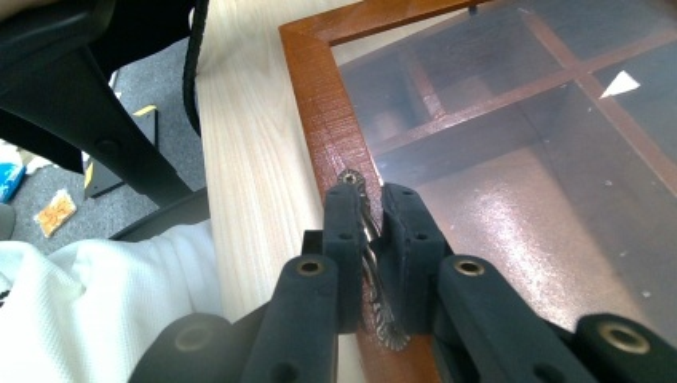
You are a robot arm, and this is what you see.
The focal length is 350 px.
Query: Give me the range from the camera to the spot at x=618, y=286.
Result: Approximately 16 cm.
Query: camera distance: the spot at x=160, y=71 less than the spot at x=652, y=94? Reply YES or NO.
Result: NO.
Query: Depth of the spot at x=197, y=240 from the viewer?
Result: Approximately 34 cm.
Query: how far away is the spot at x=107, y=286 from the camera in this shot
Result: Approximately 29 cm.
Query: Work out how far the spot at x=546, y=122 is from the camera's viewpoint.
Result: Approximately 21 cm.
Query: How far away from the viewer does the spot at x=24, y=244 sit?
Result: Approximately 30 cm.
